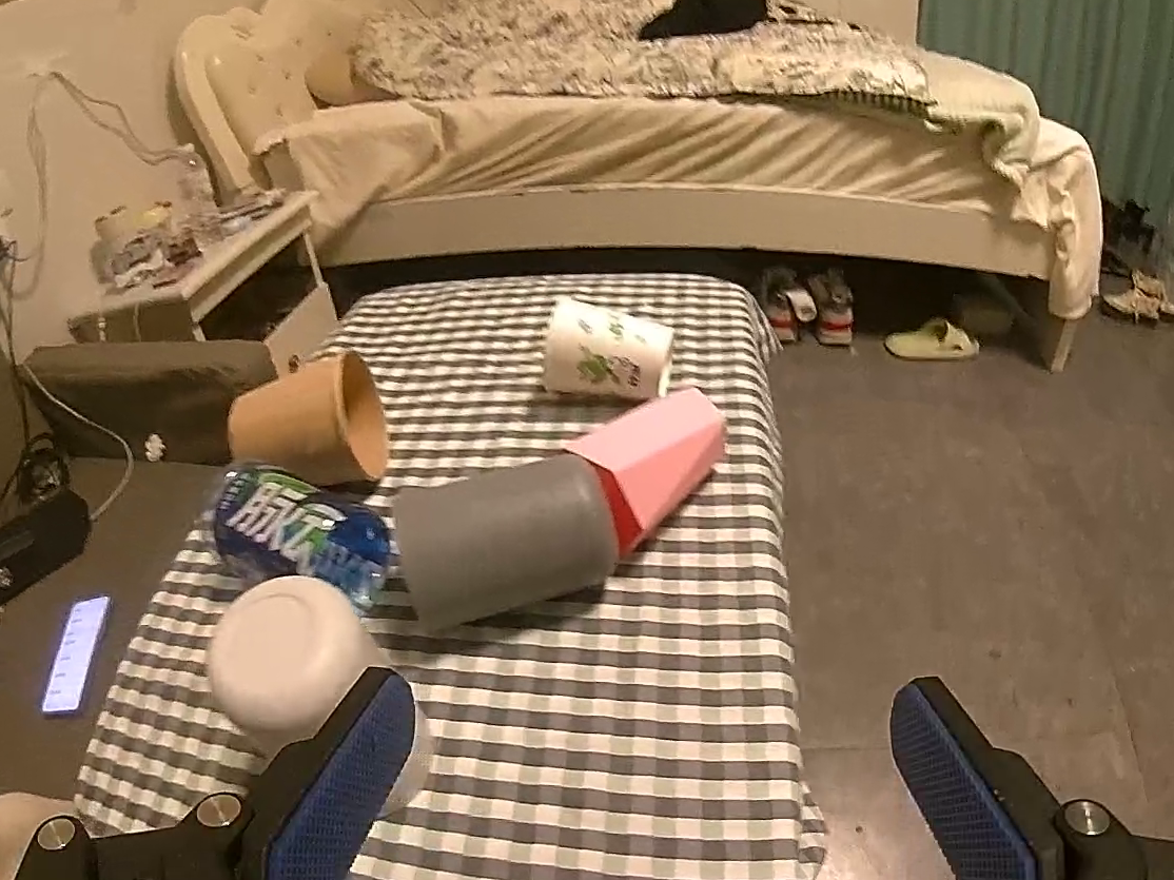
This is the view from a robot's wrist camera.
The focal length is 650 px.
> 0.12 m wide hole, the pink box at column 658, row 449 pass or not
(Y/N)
Y
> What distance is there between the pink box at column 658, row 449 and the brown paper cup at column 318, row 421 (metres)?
0.204 m
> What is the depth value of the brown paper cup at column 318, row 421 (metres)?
0.350 m
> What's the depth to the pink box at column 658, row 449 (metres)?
0.341 m
